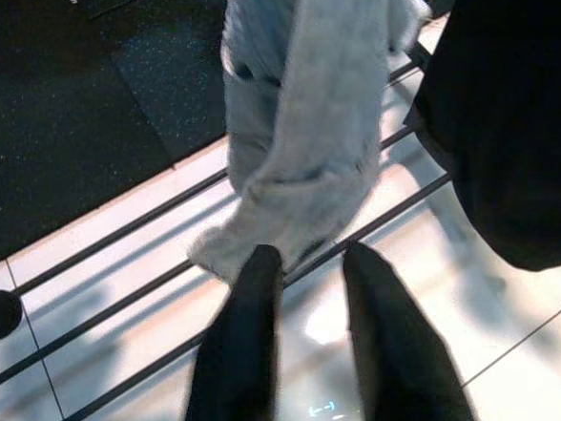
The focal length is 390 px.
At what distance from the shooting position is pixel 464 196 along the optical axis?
2.056 ft

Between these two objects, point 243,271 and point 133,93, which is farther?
point 133,93

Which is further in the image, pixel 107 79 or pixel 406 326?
pixel 107 79

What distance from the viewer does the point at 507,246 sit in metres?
0.57

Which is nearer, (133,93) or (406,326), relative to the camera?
(406,326)

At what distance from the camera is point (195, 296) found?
0.73 m

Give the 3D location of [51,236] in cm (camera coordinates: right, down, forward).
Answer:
(-43.9, 5.0, 74.5)

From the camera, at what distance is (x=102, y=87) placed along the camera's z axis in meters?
0.84

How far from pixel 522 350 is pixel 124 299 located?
0.70m

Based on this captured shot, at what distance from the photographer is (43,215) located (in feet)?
2.47

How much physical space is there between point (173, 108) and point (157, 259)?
320 mm

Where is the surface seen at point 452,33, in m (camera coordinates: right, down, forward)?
(0.230, -0.236, 0.506)

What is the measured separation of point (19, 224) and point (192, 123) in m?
0.39

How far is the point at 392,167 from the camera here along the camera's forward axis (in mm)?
776

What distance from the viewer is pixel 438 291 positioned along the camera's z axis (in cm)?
72.2

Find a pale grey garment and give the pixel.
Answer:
(306,123)

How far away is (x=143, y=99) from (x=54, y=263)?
1.228ft

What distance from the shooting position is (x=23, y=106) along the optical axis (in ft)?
2.72
